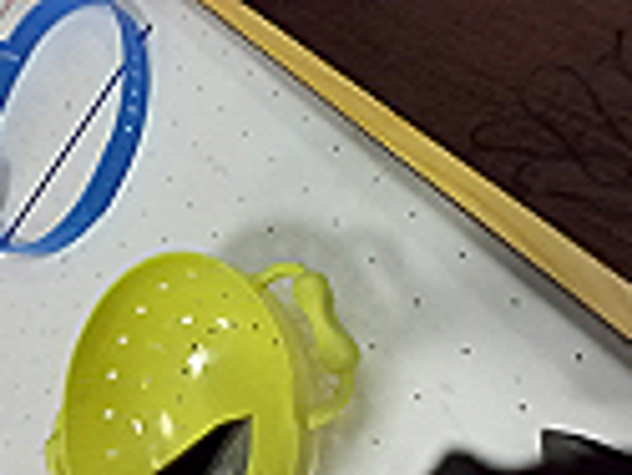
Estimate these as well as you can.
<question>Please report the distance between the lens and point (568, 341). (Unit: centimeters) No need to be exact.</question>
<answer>15 centimeters</answer>
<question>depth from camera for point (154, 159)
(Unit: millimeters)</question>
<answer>279 millimeters</answer>
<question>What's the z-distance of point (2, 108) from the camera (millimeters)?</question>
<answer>397 millimeters</answer>
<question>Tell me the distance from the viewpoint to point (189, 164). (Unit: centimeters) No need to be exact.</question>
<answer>26 centimeters</answer>
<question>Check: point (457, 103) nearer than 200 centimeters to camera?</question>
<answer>yes</answer>
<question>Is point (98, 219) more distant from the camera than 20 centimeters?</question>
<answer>yes</answer>
